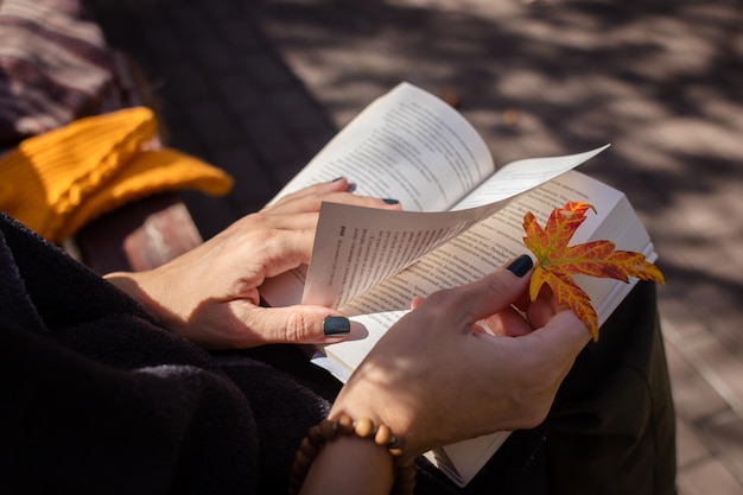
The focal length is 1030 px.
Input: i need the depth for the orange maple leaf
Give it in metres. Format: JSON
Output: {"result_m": 0.589}
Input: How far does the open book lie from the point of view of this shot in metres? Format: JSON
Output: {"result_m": 0.583}
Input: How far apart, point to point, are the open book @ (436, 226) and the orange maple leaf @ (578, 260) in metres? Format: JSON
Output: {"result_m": 0.084}
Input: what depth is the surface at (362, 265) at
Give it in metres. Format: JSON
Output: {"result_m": 0.599}
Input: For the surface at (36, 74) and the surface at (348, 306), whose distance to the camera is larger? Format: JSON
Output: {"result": "surface at (36, 74)"}
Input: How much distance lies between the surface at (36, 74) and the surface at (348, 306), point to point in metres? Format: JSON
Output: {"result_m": 0.363}
